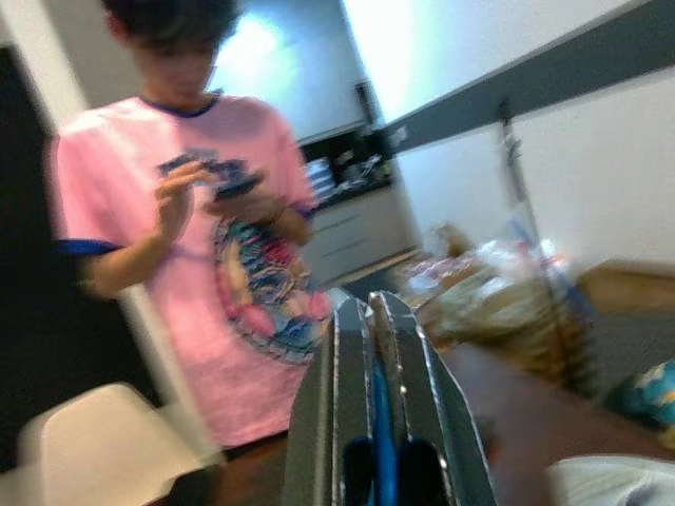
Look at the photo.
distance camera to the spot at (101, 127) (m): 0.731
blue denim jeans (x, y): Not in this picture
